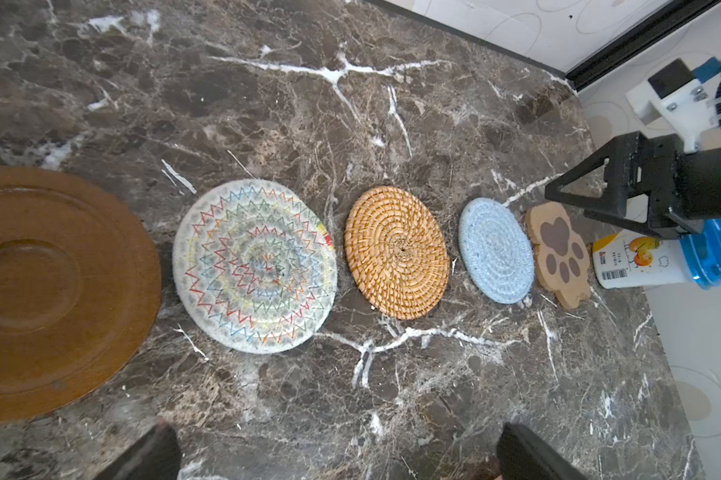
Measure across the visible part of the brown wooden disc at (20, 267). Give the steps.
Real size ≈ 10.7 cm
Opposite edges: (20, 167), (20, 418)
Size in pixels = 418 − 167 = 251 px
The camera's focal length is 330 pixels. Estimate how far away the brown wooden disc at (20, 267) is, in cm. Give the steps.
Depth = focal length × real size / size in pixels = 330 × 10.7 / 251 = 14.1 cm
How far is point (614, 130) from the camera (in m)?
0.571
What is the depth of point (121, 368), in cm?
16.6
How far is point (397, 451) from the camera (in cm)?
23.1
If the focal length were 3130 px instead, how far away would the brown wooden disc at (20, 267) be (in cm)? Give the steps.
Depth = focal length × real size / size in pixels = 3130 × 10.7 / 251 = 133.4 cm
